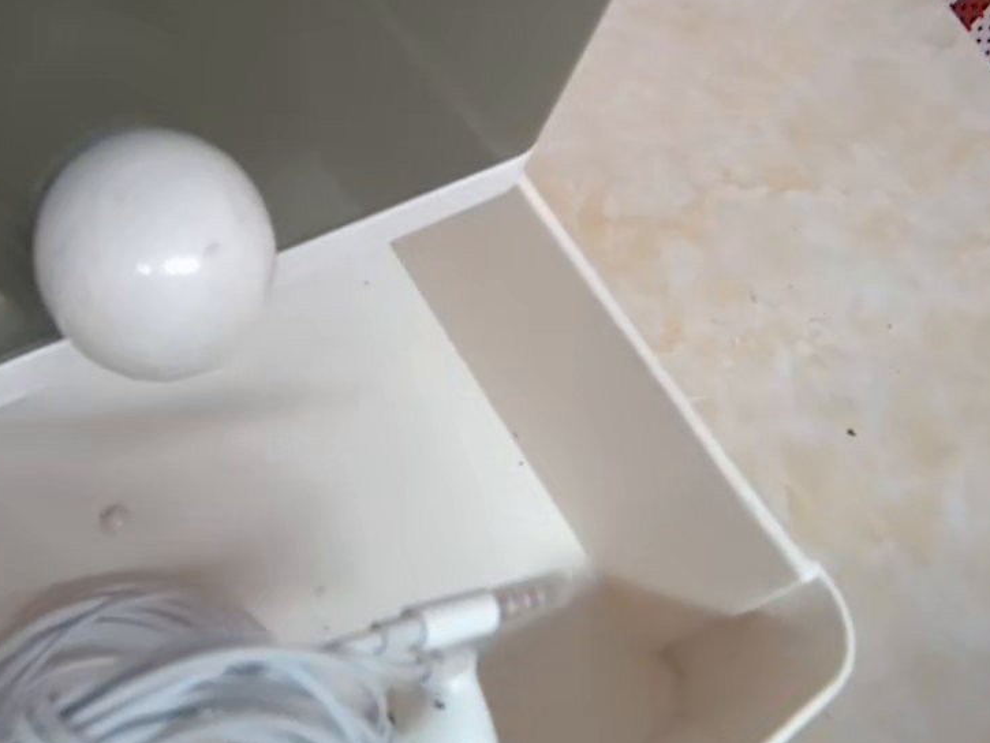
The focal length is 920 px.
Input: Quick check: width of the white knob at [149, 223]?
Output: 3 cm
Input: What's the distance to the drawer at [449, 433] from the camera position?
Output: 23 cm
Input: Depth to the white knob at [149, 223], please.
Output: 10 cm
